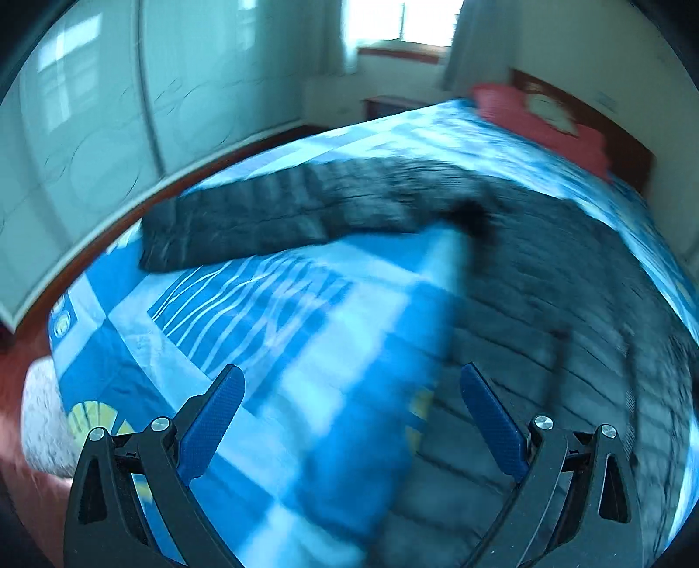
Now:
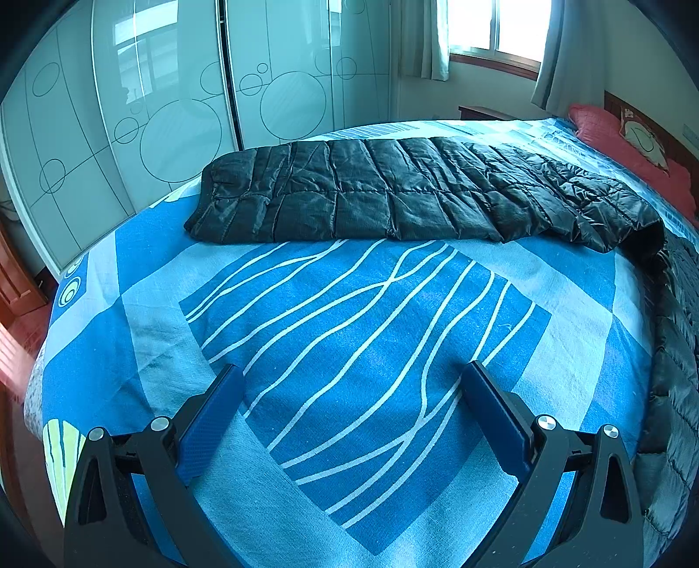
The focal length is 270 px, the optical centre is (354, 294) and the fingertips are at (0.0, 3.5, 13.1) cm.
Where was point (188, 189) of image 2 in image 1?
[132, 235]
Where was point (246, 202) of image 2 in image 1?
[174, 242]
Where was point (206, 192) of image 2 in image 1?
[148, 237]
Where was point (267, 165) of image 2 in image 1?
[184, 211]
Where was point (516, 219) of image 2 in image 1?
[342, 225]
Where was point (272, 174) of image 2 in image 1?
[188, 219]
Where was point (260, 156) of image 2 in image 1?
[179, 205]
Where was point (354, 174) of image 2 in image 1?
[238, 211]
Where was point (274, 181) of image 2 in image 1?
[190, 224]
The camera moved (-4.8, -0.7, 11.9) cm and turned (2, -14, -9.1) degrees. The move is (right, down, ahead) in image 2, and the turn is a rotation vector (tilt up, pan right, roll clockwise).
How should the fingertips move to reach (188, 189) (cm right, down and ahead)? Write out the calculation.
In image 1: (132, 235)
Lens distortion: too large to triangulate
Depth by eye ≈ 20.6 cm
Right of the camera ≈ -15.7 cm
Down from the camera ≈ -9.9 cm
Offset = (right, down, depth) - fingertips = (-15.7, -9.9, 20.6) - (0.0, 3.5, 13.1) = (-15.7, -13.4, 7.5) cm
Would closing now pinch that exact spot? no
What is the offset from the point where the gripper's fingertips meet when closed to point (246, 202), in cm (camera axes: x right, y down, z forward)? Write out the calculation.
In image 1: (174, 242)
Lens distortion: too large to triangulate
Depth by eye ≈ 18.3 cm
Right of the camera ≈ -8.1 cm
Down from the camera ≈ -6.9 cm
Offset = (right, down, depth) - fingertips = (-8.1, -6.9, 18.3) - (0.0, 3.5, 13.1) = (-8.1, -10.4, 5.2) cm
Would closing now pinch that exact spot? no
